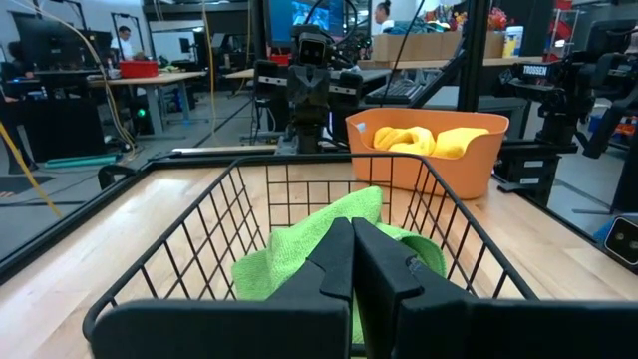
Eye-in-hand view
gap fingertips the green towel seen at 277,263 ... 149 mm
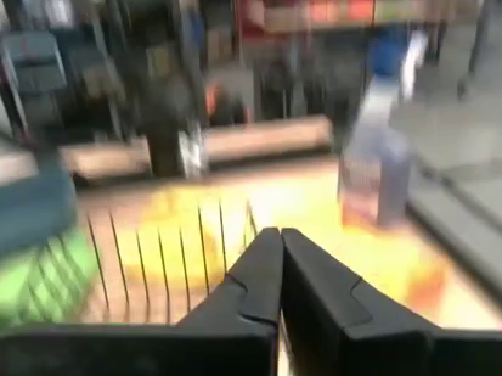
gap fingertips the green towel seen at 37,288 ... 418 mm
